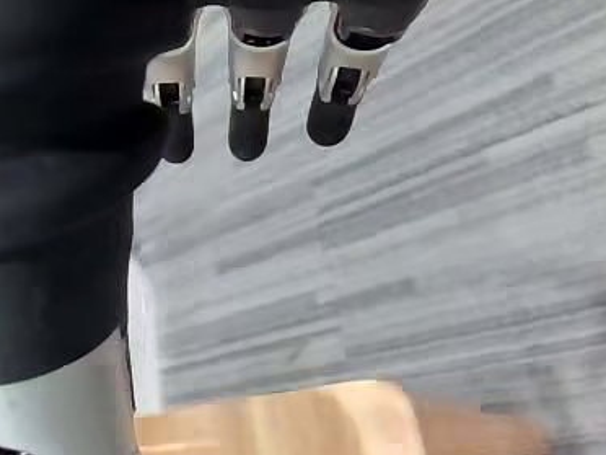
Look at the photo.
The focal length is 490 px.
camera to the spot at pixel (557, 126) longer than camera to the spot at pixel (233, 201)? True or false?

false

Say the depth of the spot at pixel (368, 167). Give it in centimetres. Reply in plain English.

80.0 centimeters, roughly.

Of the two, the spot at pixel (274, 154) and the spot at pixel (474, 351), which is closest to the camera? Reply in plain English.

That's the spot at pixel (474, 351).

Given 200 centimeters, is the spot at pixel (302, 287) nearer the camera than that? True or false?

true

How far off is the spot at pixel (383, 90) from whoever took this picture in centimetres? Reply in plain English.

Maybe 83.1 centimeters.

What's the 3D distance the spot at pixel (274, 154) to the spot at pixel (557, 126) in centimetres? Reply in plain English.

41.8 centimeters

